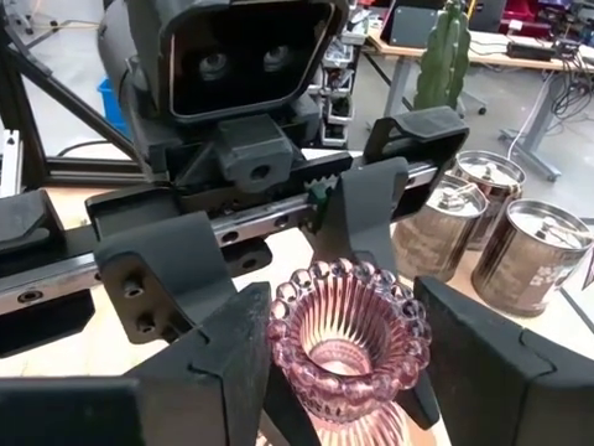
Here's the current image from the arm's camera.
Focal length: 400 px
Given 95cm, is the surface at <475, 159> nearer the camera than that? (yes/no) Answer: yes
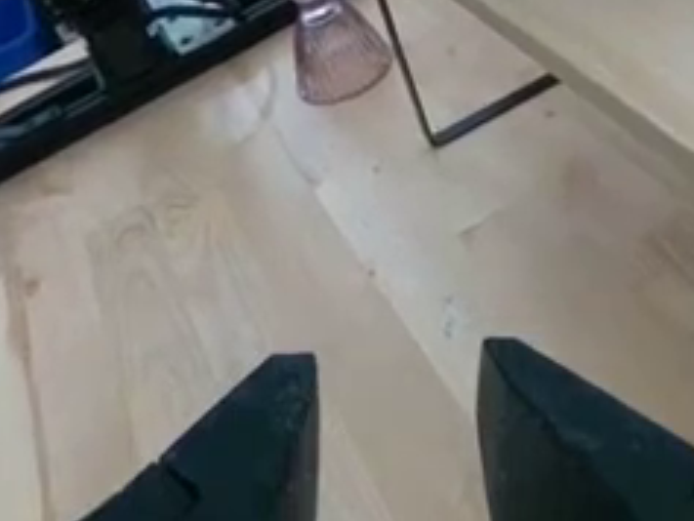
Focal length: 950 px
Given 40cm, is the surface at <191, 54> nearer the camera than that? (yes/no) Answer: no
